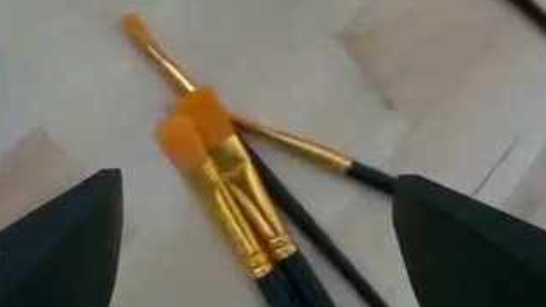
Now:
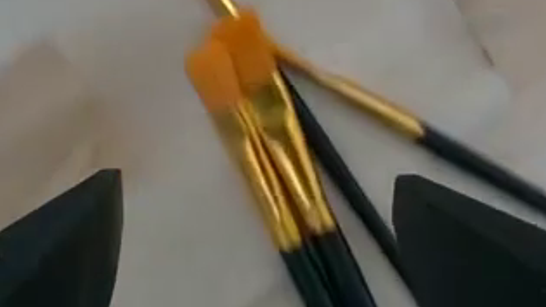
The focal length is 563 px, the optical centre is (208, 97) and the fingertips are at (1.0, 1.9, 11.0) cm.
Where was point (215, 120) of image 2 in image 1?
[186, 178]
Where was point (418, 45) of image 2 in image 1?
[335, 99]
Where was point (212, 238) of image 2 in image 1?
[197, 279]
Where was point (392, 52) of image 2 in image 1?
[317, 107]
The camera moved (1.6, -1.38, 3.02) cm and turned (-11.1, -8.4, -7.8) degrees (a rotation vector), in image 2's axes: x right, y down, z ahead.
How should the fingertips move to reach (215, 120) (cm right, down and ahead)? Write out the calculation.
In image 1: (186, 178)
Lens distortion: small
Without the rotation = (186, 178) rotated by (11.1, 8.4, 7.8) degrees = (265, 71)
Parallax in x = 265 - 215 = 50 px
Pixels from centre = 265 - 208 = 57 px
Depth = (focal length * move right - pixels from centre * move ahead) / parallax = (563 * 1.6 - 57 * 3.02) / 50 = (900.8 - 172.14) / 50 = 728.66 / 50 = 14.6 cm
Right of the camera = (x - centre x) * depth / focal length = (215 - 208) * 14.6 / 563 = 0.2 cm
Down from the camera = (y - centre y) * depth / focal length = (120 - 97) * 14.6 / 563 = 0.6 cm
Offset = (right, down, depth) - fingertips = (0.2, 0.6, 14.6) - (1.0, 1.9, 11.0) = (-0.8, -1.3, 3.6) cm
Would the fingertips close on that exact spot? no
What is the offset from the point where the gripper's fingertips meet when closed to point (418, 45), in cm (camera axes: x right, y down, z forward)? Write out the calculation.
In image 1: (335, 99)
Lens distortion: small
Without the rotation = (335, 99) rotated by (11.1, 8.4, 7.8) degrees = (434, 11)
Parallax in y = 11 - 45 = -34 px
Pixels from centre = 11 - 97 = -86 px
Depth = (focal length * move down - pixels from centre * move ahead) / parallax = (563 * (-1.38) - (-86) * 3.02) / (-34) = (-776.94 - (-259.72)) / (-34) = -517.22 / (-34) = 15.2 cm
Right of the camera = (x - centre x) * depth / focal length = (418 - 208) * 15.2 / 563 = 5.7 cm
Down from the camera = (y - centre y) * depth / focal length = (45 - 97) * 15.2 / 563 = -1.4 cm
Offset = (right, down, depth) - fingertips = (5.7, -1.4, 15.2) - (1.0, 1.9, 11.0) = (4.7, -3.3, 4.2) cm
Would the fingertips close on that exact spot? no
